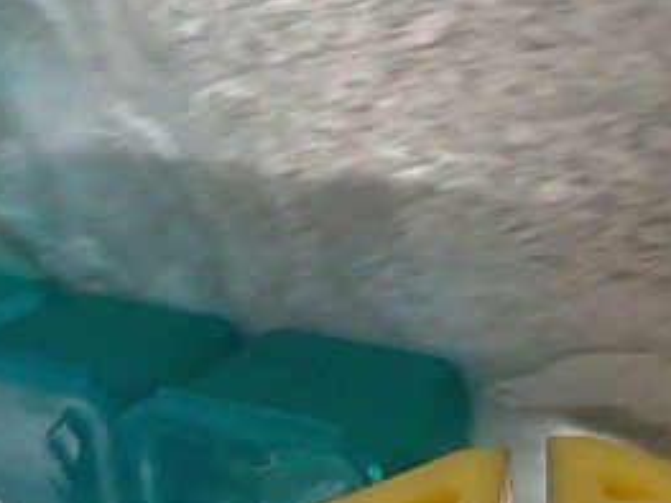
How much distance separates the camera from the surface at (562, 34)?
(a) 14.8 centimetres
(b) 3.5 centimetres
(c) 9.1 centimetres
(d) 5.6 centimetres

c

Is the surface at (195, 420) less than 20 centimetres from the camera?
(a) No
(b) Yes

b

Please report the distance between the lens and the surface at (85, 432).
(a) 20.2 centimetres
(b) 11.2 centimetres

b

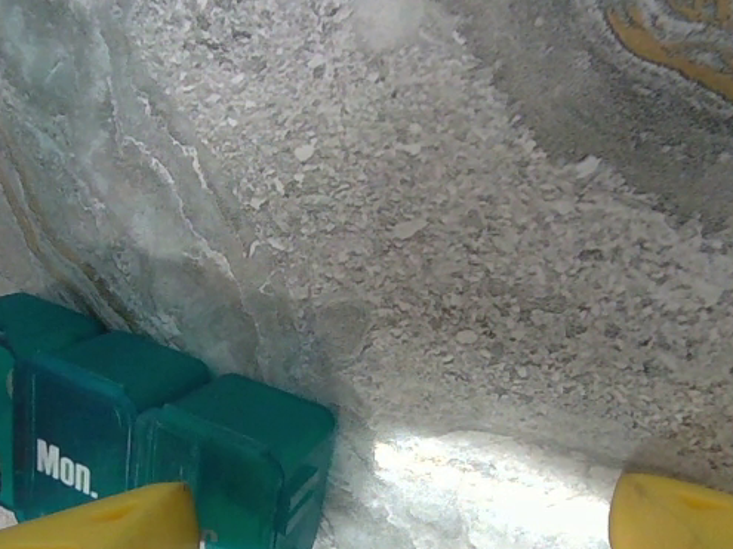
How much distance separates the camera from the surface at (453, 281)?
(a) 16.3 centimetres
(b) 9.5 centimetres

b

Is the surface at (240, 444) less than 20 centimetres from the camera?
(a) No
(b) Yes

b

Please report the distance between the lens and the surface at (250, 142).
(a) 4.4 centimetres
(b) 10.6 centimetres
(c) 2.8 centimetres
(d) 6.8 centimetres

b

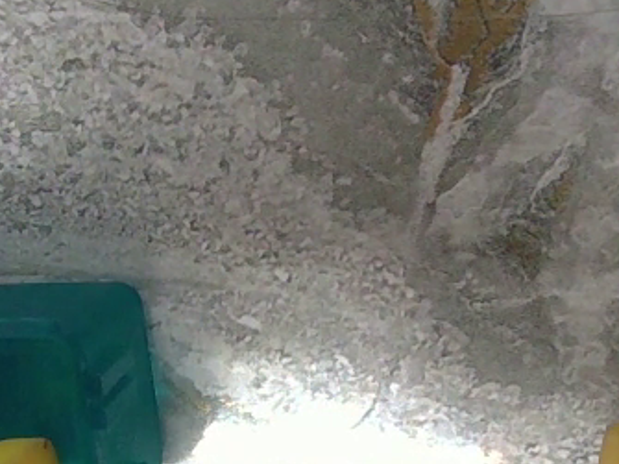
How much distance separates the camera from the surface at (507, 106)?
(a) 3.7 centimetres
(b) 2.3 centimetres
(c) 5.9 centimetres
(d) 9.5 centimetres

d

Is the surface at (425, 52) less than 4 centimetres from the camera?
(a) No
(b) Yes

a

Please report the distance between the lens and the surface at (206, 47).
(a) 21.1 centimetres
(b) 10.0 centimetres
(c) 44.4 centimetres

b

